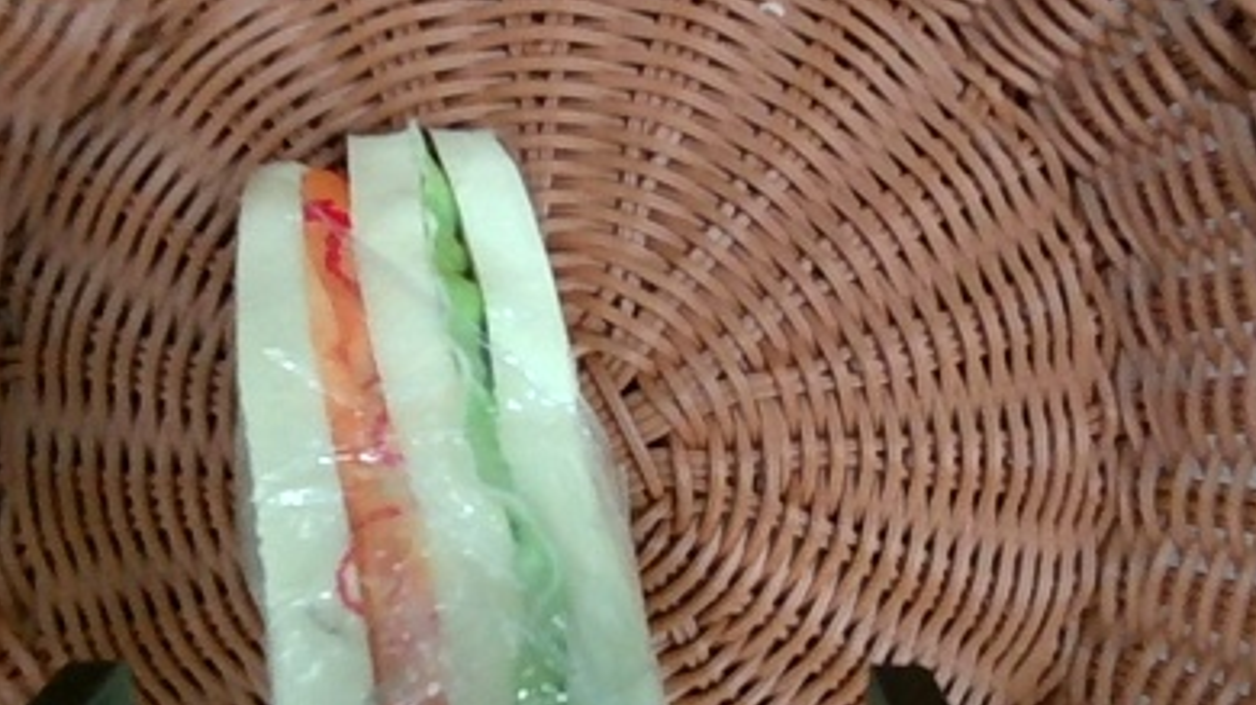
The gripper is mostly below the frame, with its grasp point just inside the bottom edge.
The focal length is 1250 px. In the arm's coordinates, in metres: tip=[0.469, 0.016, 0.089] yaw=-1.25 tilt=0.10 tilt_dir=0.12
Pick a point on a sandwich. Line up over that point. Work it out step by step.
Sandwich: pixel (449, 626)
Where the gripper would land: (508, 687)
Gap right in the image ≈ -0.008 m
Gap up in the image ≈ 0.009 m
Image right, in the arm's axes = (cos(yaw), sin(yaw)) = (cos(-1.25), sin(-1.25)) = (0.315, -0.949)
Image up, in the arm's axes = (-sin(yaw), cos(yaw)) = (0.949, 0.315)
Move = gap right × image right + gap up × image up = -0.008 × (0.315, -0.949) + 0.009 × (0.949, 0.315) = (0.006, 0.010) m
Goal = tip + move = (0.469, 0.016) + (0.006, 0.010) = (0.475, 0.026) m
Length of the move = √(0.006² + 0.010²) = 0.012 m
Lined up before moving (within 0.02 m)? 0.012 < 0.02, so yes
